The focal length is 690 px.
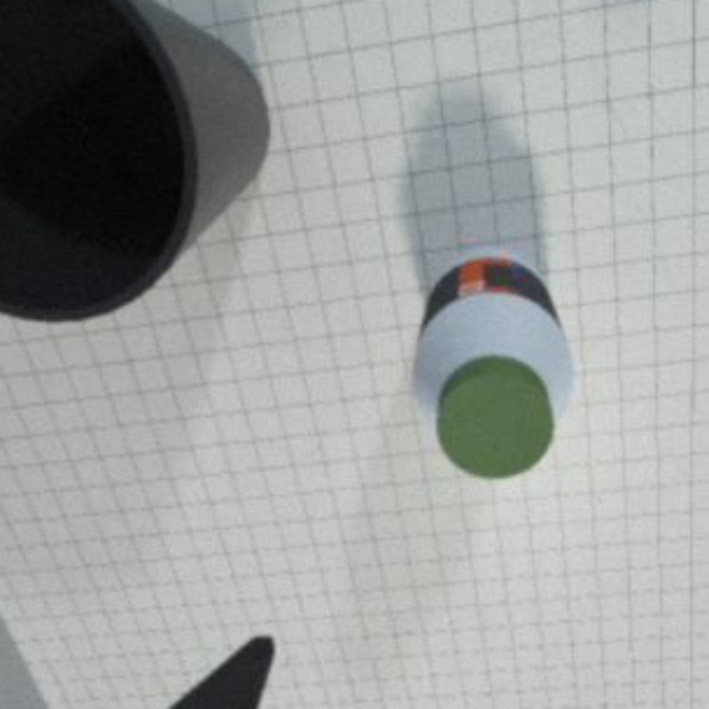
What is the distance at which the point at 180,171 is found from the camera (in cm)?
26.2

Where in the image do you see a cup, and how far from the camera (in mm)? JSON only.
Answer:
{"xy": [29, 117], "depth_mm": 223}

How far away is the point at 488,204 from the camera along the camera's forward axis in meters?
0.251

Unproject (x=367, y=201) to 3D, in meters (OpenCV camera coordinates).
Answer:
(0.005, -0.056, 0.259)

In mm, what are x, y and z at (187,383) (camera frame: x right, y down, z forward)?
(-69, 13, 298)

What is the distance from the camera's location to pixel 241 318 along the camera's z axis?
0.283 metres

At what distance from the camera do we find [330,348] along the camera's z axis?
11.09 inches

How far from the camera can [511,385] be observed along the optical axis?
16.6 centimetres

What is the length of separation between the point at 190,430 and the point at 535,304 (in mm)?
170

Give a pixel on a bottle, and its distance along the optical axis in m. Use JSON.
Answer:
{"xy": [493, 364], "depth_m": 0.171}

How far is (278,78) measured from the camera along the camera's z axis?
0.249 m

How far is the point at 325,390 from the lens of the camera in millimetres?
289

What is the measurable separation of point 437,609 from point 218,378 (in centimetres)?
14.9

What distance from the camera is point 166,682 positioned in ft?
1.192
